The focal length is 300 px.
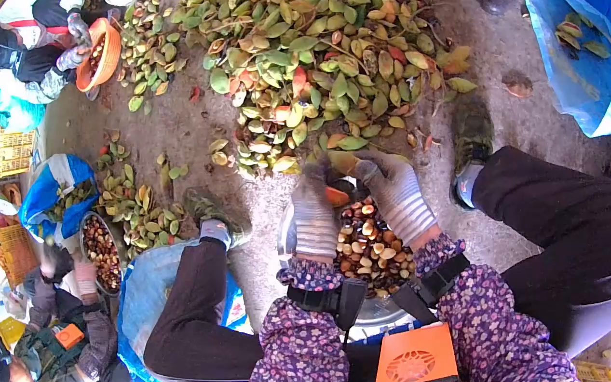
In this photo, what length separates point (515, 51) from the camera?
0.50m

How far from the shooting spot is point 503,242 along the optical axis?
569 millimetres

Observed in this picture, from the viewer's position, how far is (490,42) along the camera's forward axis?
0.52m

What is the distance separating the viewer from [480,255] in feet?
1.94

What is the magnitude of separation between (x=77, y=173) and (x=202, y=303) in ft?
3.11

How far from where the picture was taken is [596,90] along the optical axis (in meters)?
0.40

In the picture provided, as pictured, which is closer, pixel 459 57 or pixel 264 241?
pixel 459 57

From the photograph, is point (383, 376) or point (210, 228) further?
point (210, 228)

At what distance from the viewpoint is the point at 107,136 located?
1009 millimetres

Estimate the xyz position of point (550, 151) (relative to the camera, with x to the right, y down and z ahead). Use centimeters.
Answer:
(55.5, -9.9, 50.4)

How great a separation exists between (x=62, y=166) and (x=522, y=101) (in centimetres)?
164.1

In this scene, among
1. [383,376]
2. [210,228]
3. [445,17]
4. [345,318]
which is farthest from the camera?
[210,228]

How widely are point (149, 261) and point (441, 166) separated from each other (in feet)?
2.63

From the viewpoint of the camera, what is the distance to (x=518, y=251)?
55.4 centimetres

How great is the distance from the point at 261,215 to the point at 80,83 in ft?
3.31

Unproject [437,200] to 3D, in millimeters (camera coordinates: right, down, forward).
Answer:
(293, 20, 617)

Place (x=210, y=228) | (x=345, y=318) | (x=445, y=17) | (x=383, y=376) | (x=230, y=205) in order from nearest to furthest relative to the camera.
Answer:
(x=383, y=376) < (x=345, y=318) < (x=445, y=17) < (x=210, y=228) < (x=230, y=205)

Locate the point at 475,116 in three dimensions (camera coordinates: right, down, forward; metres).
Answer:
(0.344, -0.158, 0.524)

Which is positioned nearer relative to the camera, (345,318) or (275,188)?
(345,318)

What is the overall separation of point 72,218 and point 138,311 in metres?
0.69

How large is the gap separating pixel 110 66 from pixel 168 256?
0.78m

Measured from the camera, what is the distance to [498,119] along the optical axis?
1.781 ft

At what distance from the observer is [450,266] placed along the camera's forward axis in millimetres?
331
